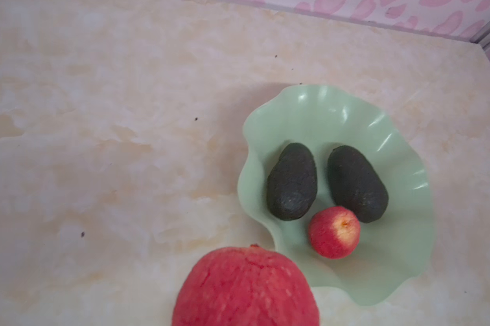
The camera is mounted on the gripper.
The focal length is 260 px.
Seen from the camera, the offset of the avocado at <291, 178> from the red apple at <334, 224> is 4.2 cm to the left, 4.3 cm up and 0.2 cm forward.
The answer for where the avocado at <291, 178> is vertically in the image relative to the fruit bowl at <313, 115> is down.
